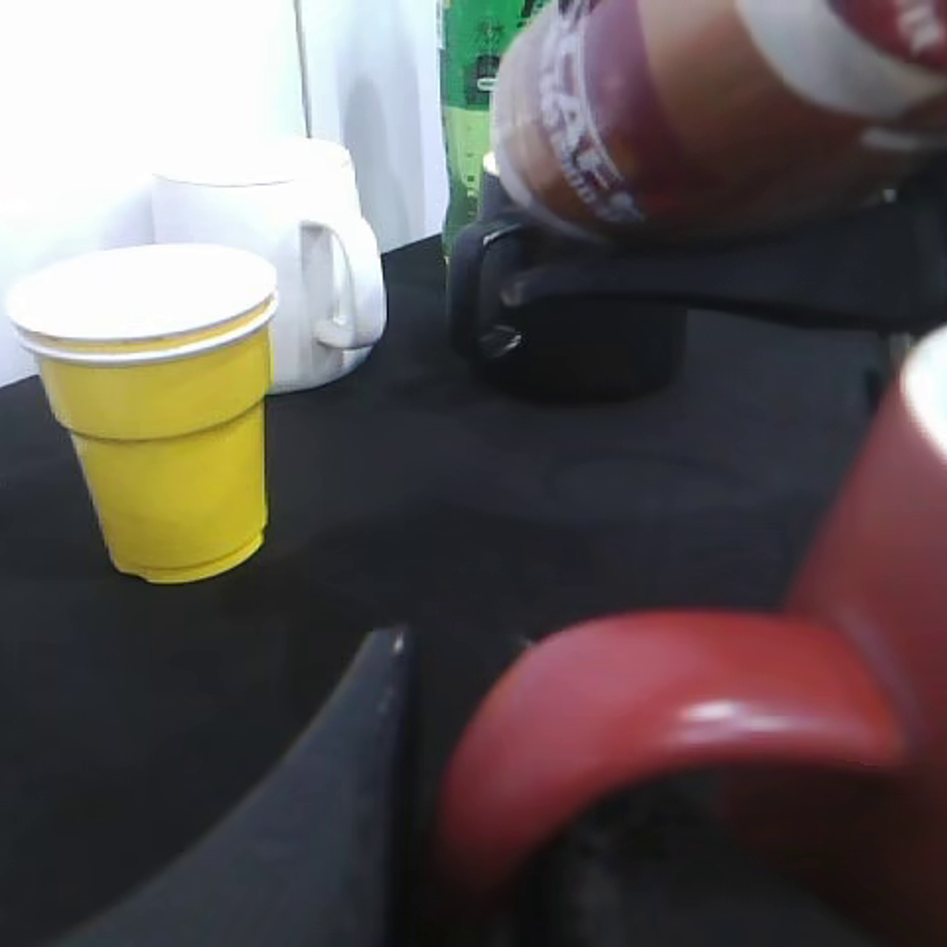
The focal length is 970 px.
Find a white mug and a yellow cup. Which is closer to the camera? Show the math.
White mug: at (281, 202), depth ≈ 37.3 cm
Yellow cup: at (148, 336), depth ≈ 24.3 cm
Compare the depths: 24.3 < 37.3
Closer: yellow cup
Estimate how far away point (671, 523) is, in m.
0.303
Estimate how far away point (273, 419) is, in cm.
38.0
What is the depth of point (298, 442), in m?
0.362
